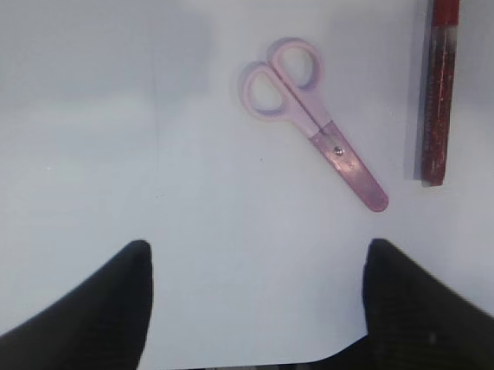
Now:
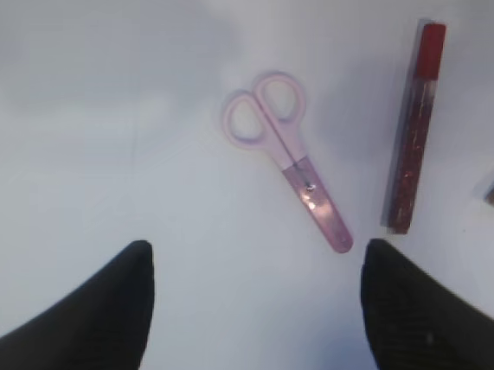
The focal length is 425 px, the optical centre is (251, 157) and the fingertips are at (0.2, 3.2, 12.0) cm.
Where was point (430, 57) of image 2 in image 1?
[447, 3]
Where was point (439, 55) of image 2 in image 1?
out of view
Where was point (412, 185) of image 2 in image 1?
[443, 135]
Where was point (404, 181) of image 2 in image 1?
[434, 133]
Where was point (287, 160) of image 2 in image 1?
[313, 127]
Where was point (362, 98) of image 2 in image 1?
[382, 55]
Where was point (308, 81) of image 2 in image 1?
[324, 44]
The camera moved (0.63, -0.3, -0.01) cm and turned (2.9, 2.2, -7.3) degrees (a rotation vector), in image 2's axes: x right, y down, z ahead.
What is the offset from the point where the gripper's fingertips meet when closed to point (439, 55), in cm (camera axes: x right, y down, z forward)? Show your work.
Same point in image 1: out of view, so can't triangulate
Depth by eye ≈ 25.7 cm
Right of the camera = (x − centre x) × depth ÷ focal length = (439 − 251) × 25.7 ÷ 425 = 11.4 cm
Down from the camera = (y − centre y) × depth ÷ focal length = (55 − 157) × 25.7 ÷ 425 = -6.2 cm
Offset = (right, down, depth) − fingertips = (11.4, -6.2, 25.7) − (0.2, 3.2, 12.0) = (11.2, -9.4, 13.7) cm
Is that point where the fingertips would close? no
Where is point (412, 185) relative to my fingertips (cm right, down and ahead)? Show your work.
Same point in image 1: (443, 135)
Lens distortion: small, but the parallax is too slight for a reliable depth
Depth by eye ≈ 26.7 cm
Right of the camera = (x − centre x) × depth ÷ focal length = (412 − 251) × 26.7 ÷ 425 = 10.1 cm
Down from the camera = (y − centre y) × depth ÷ focal length = (185 − 157) × 26.7 ÷ 425 = 1.8 cm
Offset = (right, down, depth) − fingertips = (10.1, 1.8, 26.7) − (0.2, 3.2, 12.0) = (9.9, -1.4, 14.7) cm
Is that point where the fingertips would close? no
